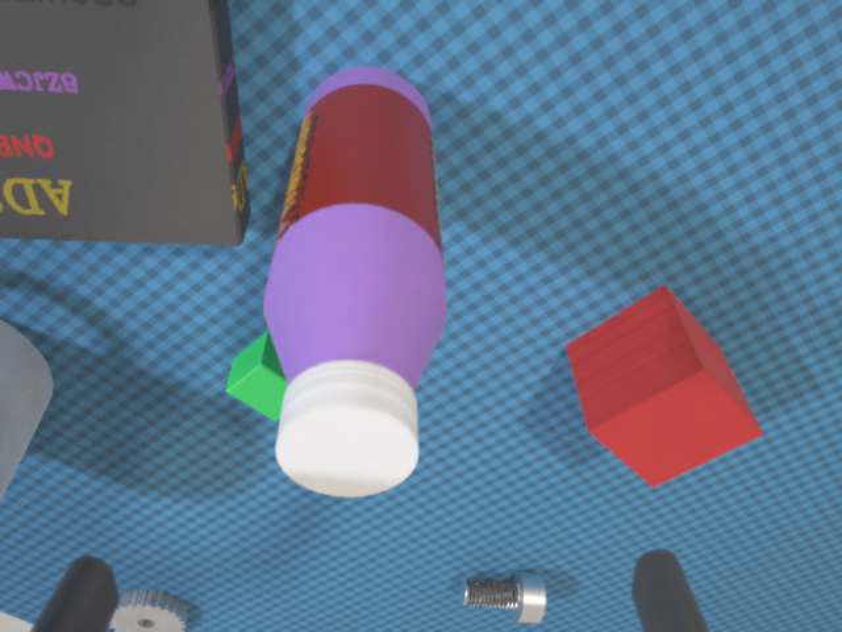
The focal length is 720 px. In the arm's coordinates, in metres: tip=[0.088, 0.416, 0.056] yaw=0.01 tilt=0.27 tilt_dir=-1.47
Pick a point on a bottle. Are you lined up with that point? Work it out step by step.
Bottle: pixel (357, 285)
Spot straight below the gripper: (377, 445)
Gap right in the image ≈ -0.005 m
Gap up in the image ≈ 0.016 m
Image right, in the arm's axes = (cos(yaw), sin(yaw)) = (cos(0.01), sin(0.01)) = (1.000, 0.010)
Image up, in the arm's axes = (-sin(yaw), cos(yaw)) = (-0.010, 1.000)
Move = gap right · image right + gap up · image up = -0.005 · (1.000, 0.010) + 0.016 · (-0.010, 1.000) = (-0.005, 0.016) m
Target = tip + move = (0.088, 0.416) + (-0.005, 0.016) = (0.083, 0.432) m
Distance to move = √((-0.005)² + 0.016²) = 0.017 m
Lined up (within 0.02 m)? 0.017 < 0.02, so yes
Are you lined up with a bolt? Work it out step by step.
Bolt: pixel (511, 594)
Spot straight below the gripper: (377, 445)
Gap right in the image ≈ 0.065 m
Gap up in the image ≈ -0.311 m
Image right, in the arm's axes = (cos(yaw), sin(yaw)) = (cos(0.01), sin(0.01)) = (1.000, 0.010)
Image up, in the arm's axes = (-sin(yaw), cos(yaw)) = (-0.010, 1.000)
Move = gap right · image right + gap up · image up = 0.065 · (1.000, 0.010) + (-0.311) · (-0.010, 1.000) = (0.068, -0.310) m
Target = tip + move = (0.088, 0.416) + (0.068, -0.310) = (0.156, 0.106) m
Distance to move = √(0.068² + (-0.310)²) = 0.317 m
Lined up (within 0.02 m)? 0.317 ≥ 0.02, so no
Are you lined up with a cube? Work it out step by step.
Cube: pixel (659, 390)
Spot straight below the gripper: (377, 445)
Gap right in the image ≈ 0.105 m
Gap up in the image ≈ -0.092 m, after correcting for the viewing angle (in raw pixels, the point is above the landing spot)
Image right, in the arm's axes = (cos(yaw), sin(yaw)) = (cos(0.01), sin(0.01)) = (1.000, 0.010)
Image up, in the arm's axes = (-sin(yaw), cos(yaw)) = (-0.010, 1.000)
Move = gap right · image right + gap up · image up = 0.105 · (1.000, 0.010) + (-0.092) · (-0.010, 1.000) = (0.106, -0.091) m
Target = tip + move = (0.088, 0.416) + (0.106, -0.091) = (0.194, 0.325) m
Distance to move = √(0.106² + (-0.091)²) = 0.140 m
Lined up (within 0.02 m)? 0.140 ≥ 0.02, so no
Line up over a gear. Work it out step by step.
Gear: pixel (149, 612)
Spot straight below the gripper: (377, 445)
Gap right in the image ≈ -0.168 m
Gap up in the image ≈ -0.332 m
Image right, in the arm's axes = (cos(yaw), sin(yaw)) = (cos(0.01), sin(0.01)) = (1.000, 0.010)
Image up, in the arm's axes = (-sin(yaw), cos(yaw)) = (-0.010, 1.000)
Move = gap right · image right + gap up · image up = -0.168 · (1.000, 0.010) + (-0.332) · (-0.010, 1.000) = (-0.165, -0.334) m
Target = tip + move = (0.088, 0.416) + (-0.165, -0.334) = (-0.077, 0.082) m
Distance to move = √((-0.165)² + (-0.334)²) = 0.373 m
Lined up to begin with (within 0.02 m)? 0.373 ≥ 0.02, so no
